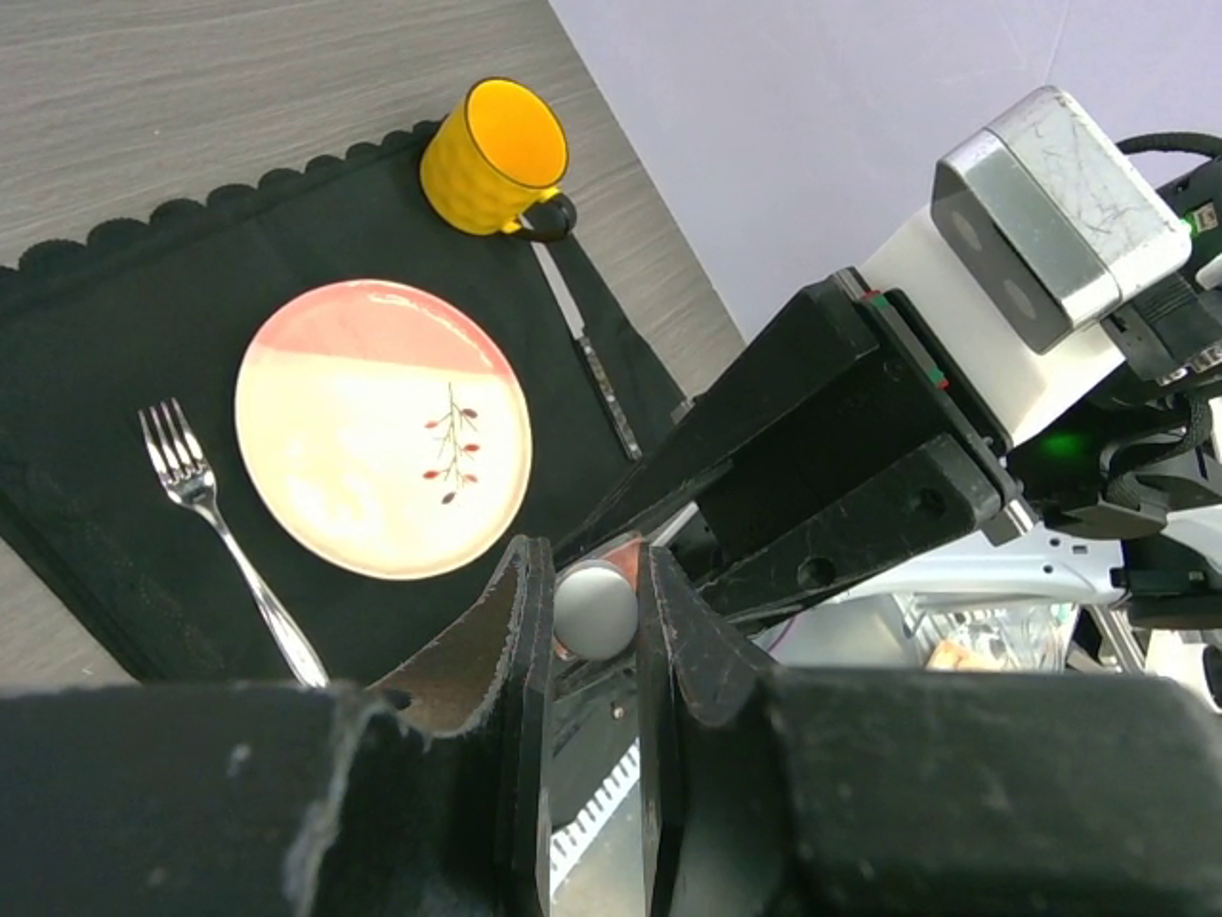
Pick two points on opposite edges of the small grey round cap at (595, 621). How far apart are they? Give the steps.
Physical size ≈ 1.7 cm
Edges: (595, 560), (595, 660)
Size in pixels = 660 − 560 = 100 px
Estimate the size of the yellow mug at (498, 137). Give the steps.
Physical size ≈ 10.9 cm
Edges: (498, 79), (498, 232)
Size in pixels = 232 − 79 = 153 px
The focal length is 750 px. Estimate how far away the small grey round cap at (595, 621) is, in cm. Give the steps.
Depth = focal length × physical size ÷ size in pixels = 750 × 1.7 ÷ 100 = 12.8 cm
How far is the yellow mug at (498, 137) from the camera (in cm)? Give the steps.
Depth = focal length × physical size ÷ size in pixels = 750 × 10.9 ÷ 153 = 53.4 cm
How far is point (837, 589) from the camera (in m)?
0.193
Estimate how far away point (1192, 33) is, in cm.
51.7
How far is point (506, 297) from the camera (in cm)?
60.8
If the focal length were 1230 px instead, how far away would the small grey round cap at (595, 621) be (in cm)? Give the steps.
Depth = focal length × physical size ÷ size in pixels = 1230 × 1.7 ÷ 100 = 20.9 cm
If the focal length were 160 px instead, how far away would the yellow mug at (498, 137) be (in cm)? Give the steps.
Depth = focal length × physical size ÷ size in pixels = 160 × 10.9 ÷ 153 = 11.4 cm
